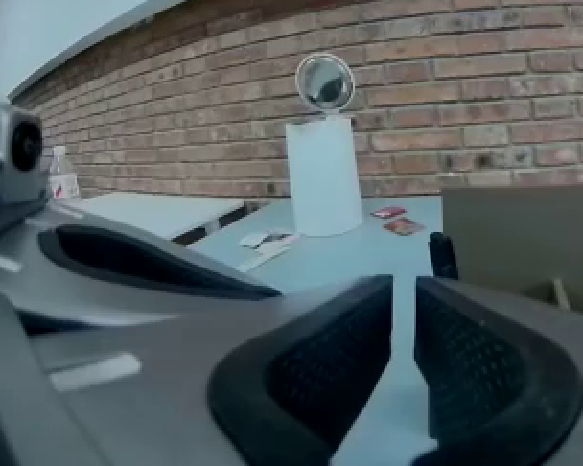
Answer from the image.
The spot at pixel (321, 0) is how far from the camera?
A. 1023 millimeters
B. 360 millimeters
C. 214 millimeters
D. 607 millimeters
D
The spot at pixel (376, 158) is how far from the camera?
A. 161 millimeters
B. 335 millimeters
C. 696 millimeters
C
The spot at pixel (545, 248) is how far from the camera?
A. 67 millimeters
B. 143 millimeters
B
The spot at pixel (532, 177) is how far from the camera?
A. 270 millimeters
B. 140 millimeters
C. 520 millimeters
C
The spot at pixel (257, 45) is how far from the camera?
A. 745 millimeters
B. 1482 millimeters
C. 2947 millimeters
A
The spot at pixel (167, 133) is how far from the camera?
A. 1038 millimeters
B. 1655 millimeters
A
